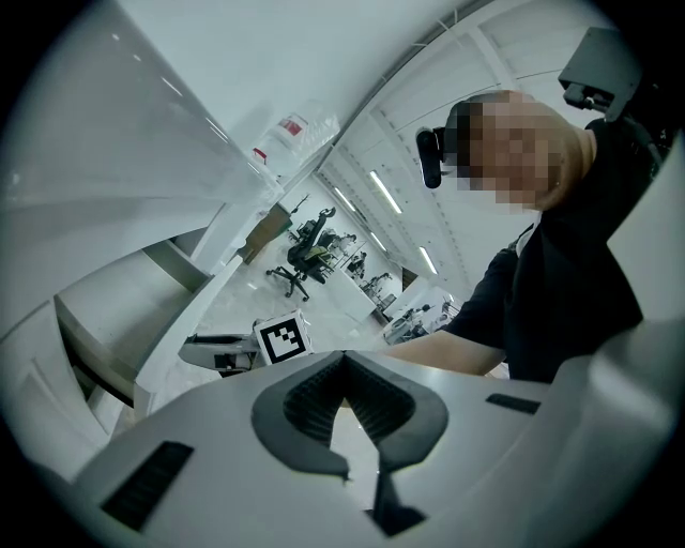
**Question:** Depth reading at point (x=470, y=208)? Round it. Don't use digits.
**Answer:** Two hundred twenty-seven centimetres

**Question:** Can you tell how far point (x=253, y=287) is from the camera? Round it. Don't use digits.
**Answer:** One hundred fifty-three centimetres

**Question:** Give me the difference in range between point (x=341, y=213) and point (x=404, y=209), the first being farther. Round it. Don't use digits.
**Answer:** Ninety centimetres

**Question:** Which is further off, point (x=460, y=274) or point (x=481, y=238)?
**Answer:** Point (x=460, y=274)

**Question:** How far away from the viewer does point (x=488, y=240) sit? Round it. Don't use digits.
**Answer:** Two hundred forty-two centimetres

